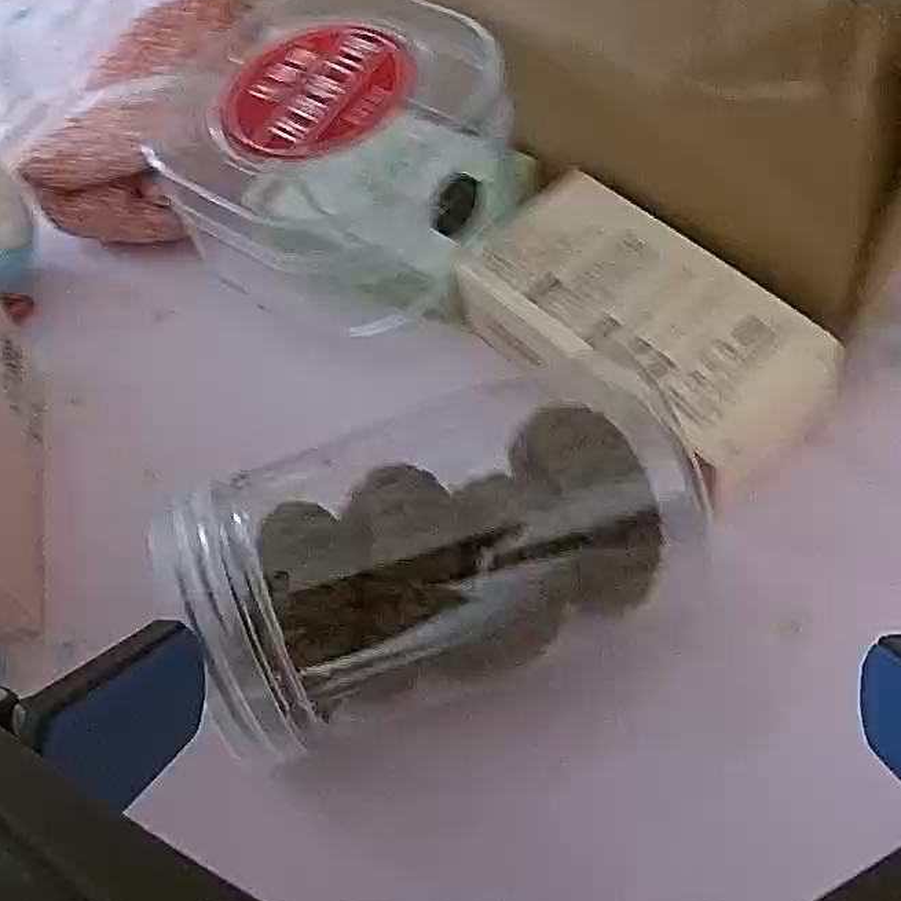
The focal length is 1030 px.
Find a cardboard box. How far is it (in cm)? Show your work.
Location: (582, 279)
Edges: (497, 227), (802, 433)
Size in pixels = sqrt((802 - 497)^2 + (433 - 227)^2) = 368 px
Actual size ≈ 8.3 cm
Distance from the camera = focal length * actual size / size in pixels = 1030 * 8.3 / 368 = 23.2 cm
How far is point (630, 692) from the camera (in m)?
0.19
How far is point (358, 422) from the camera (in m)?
0.23
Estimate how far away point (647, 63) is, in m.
0.20
